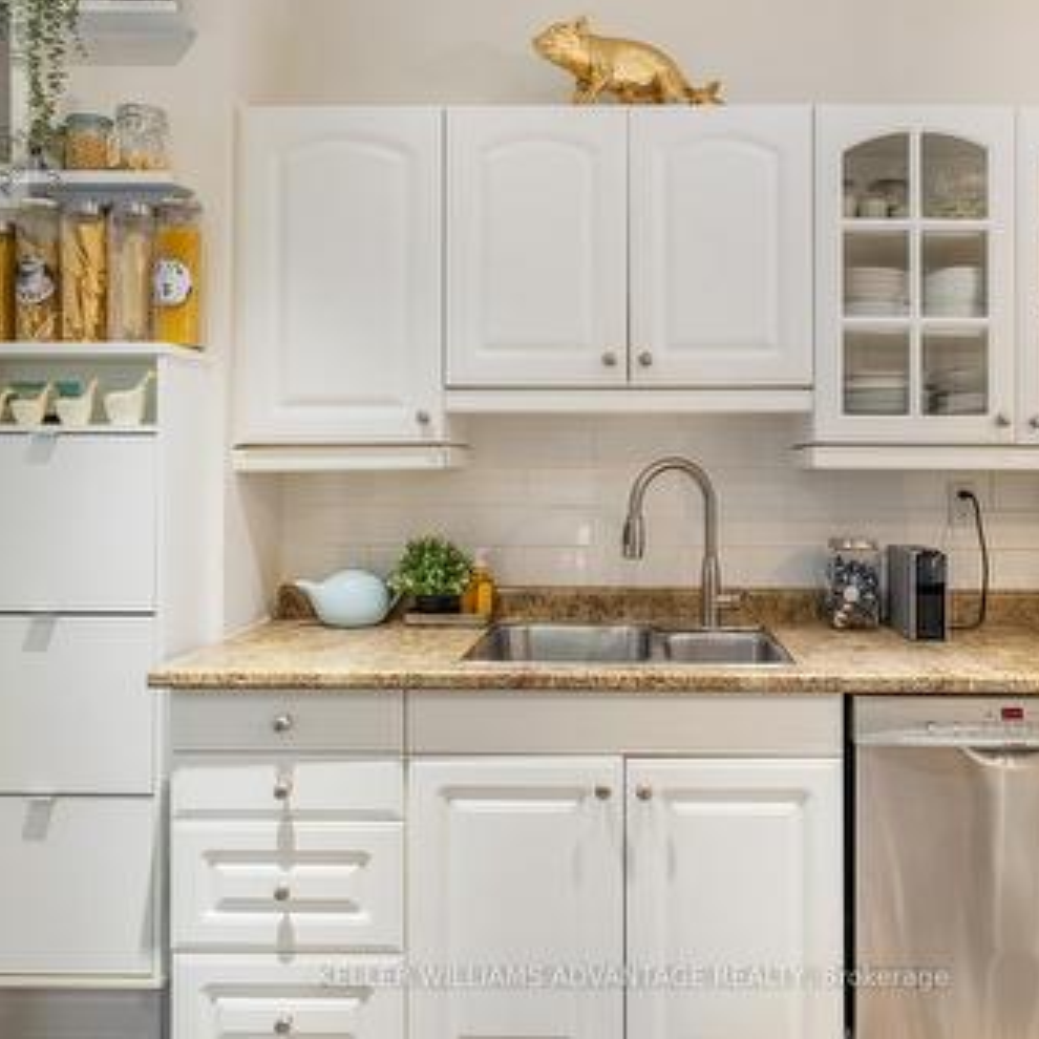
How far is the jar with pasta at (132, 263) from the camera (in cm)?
203.3
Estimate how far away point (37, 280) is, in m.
1.99
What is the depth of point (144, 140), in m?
2.06
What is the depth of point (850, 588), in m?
2.38
